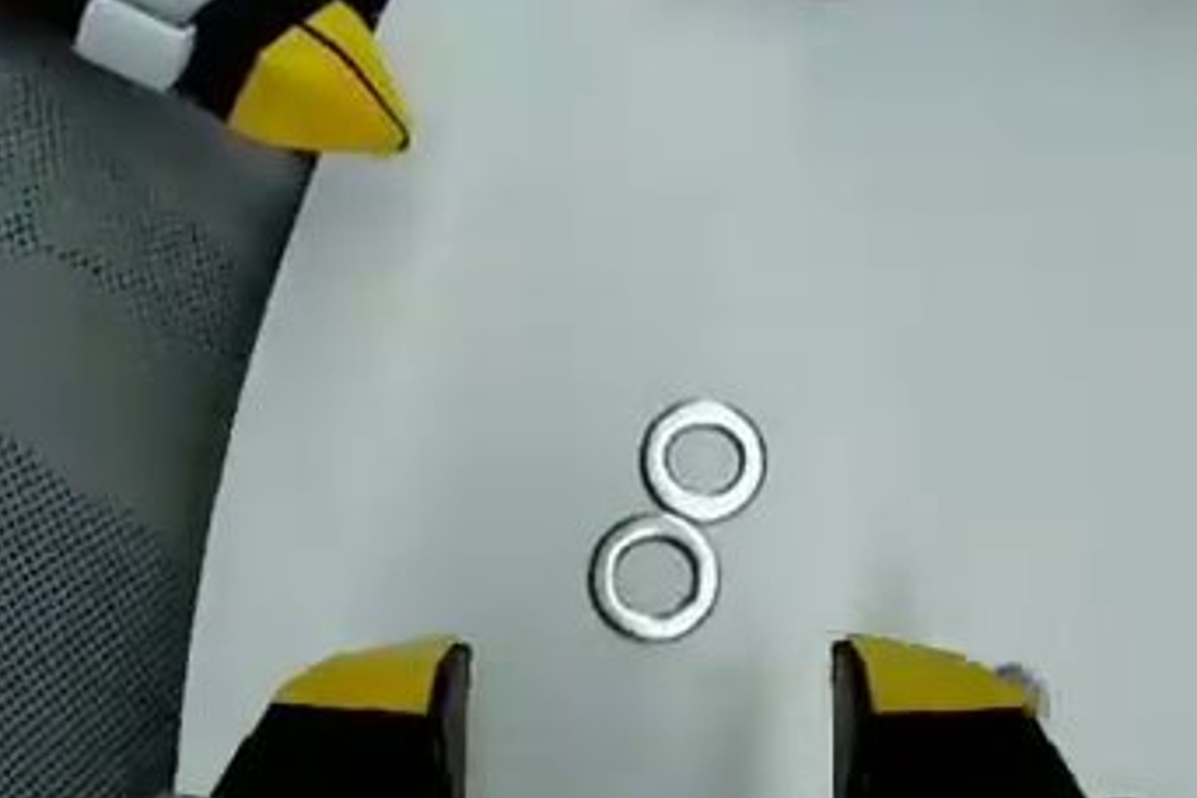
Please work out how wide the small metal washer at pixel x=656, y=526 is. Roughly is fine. Somewhere near 3 cm.
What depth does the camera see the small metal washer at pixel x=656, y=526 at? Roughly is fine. It's roughly 20 cm from the lens.
